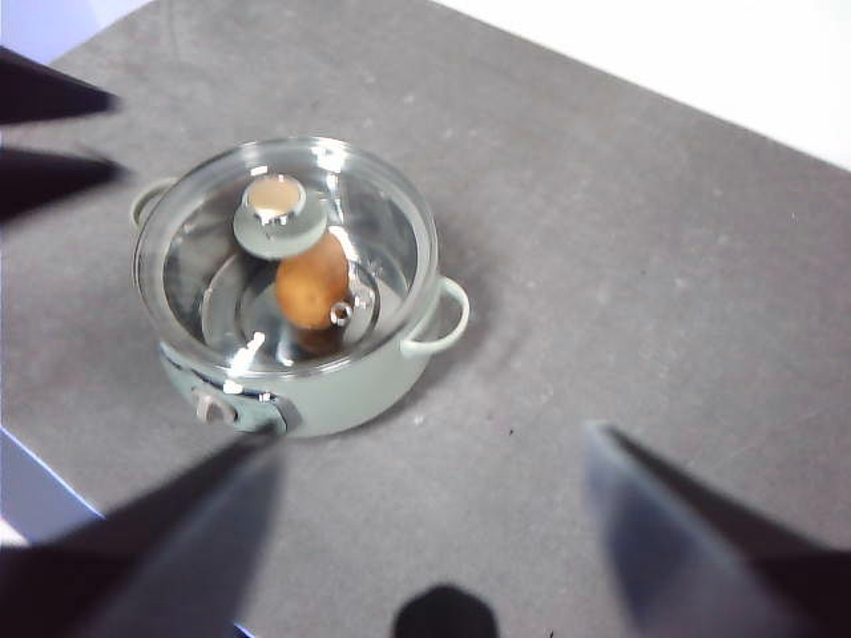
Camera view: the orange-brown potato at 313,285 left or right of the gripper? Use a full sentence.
With the gripper as reference, the orange-brown potato at 313,285 sits to the left.
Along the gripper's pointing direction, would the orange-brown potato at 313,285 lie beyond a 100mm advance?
yes
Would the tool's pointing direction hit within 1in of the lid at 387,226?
no
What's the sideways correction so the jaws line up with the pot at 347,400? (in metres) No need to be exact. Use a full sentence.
The off-center distance of the pot at 347,400 from the gripper centerline is 0.07m left.
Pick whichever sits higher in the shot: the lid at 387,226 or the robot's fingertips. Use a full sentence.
In the shot, the lid at 387,226 appears higher than the robot's fingertips.
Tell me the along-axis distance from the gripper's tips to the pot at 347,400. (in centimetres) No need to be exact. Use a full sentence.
The forward offset of the pot at 347,400 from the gripper's fingertips along the gripper's axis is 30cm.
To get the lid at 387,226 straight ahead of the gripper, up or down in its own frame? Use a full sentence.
For pointing at the lid at 387,226, the required vertical shift in gripper coordinates is down.
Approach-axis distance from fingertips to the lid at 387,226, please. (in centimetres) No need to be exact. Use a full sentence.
Along the tool axis, the lid at 387,226 sits beyond the tool tip by 42cm.
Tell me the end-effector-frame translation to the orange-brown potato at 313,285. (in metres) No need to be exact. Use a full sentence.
The hand-frame displacement from the fingertips to the orange-brown potato at 313,285 is 0.10m left, 0.08m down and 0.36m forward.
